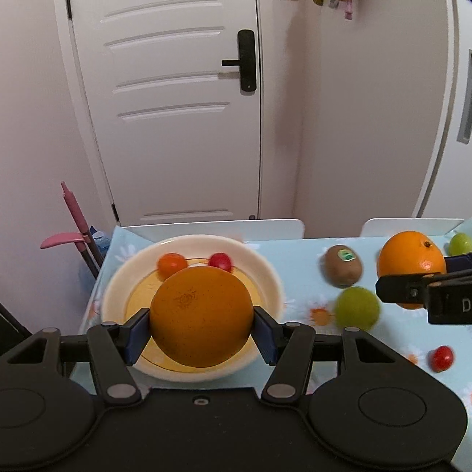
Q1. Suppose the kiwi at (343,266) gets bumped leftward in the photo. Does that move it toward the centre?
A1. yes

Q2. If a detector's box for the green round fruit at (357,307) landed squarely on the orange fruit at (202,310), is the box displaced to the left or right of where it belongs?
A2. left

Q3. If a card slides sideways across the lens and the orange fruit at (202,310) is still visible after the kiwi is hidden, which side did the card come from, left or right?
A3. right

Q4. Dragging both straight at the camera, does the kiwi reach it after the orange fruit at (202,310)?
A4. yes

